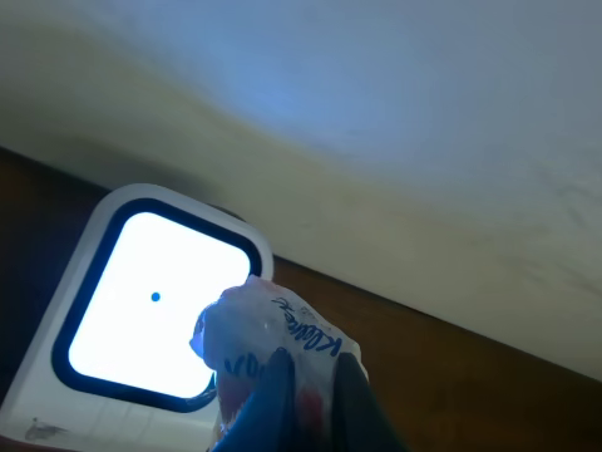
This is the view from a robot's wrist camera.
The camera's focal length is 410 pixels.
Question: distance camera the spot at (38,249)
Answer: 9.4 inches

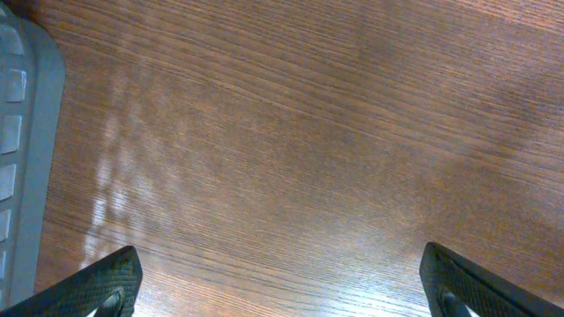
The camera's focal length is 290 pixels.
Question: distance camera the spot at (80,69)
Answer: 9.3 inches

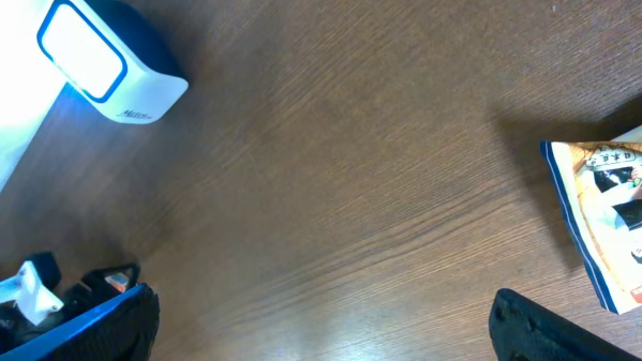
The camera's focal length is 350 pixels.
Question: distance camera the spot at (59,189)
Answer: 22.0 inches

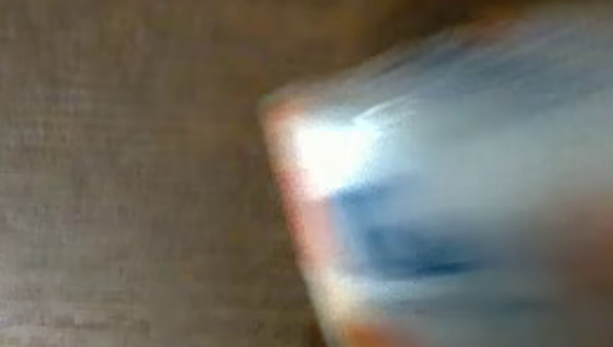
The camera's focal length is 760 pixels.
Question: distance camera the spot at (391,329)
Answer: 3.8 inches

